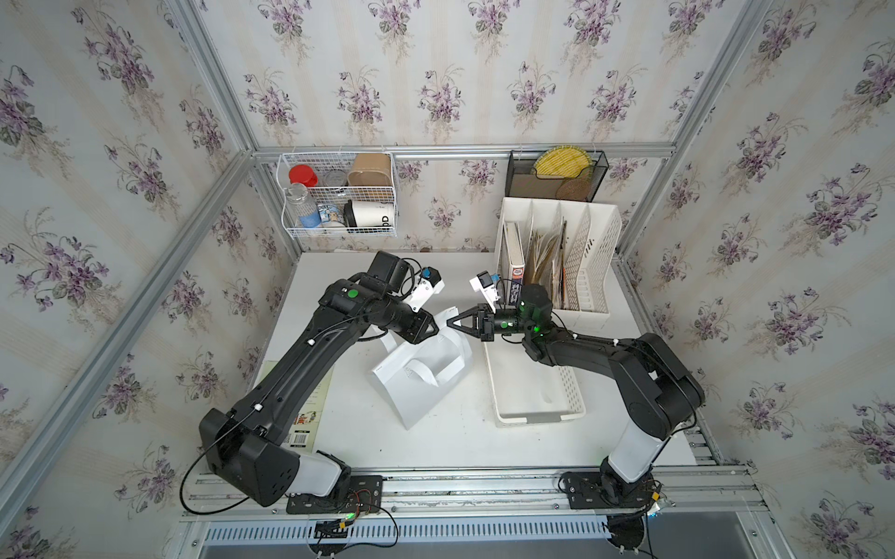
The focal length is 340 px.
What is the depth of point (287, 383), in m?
0.432
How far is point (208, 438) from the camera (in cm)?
39.7
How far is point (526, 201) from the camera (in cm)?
99.2
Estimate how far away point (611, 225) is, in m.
0.998
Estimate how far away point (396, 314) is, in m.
0.614
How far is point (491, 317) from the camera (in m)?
0.717
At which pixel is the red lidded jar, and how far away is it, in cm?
(299, 174), 92.8 cm
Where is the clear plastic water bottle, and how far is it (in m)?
(304, 210), 0.927 m
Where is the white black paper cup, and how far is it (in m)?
(367, 213), 0.941 m
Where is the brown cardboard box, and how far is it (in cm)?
(370, 169), 88.9 cm
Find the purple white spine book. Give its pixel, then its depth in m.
(513, 242), 0.908 m
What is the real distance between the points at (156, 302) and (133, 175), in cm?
23.6
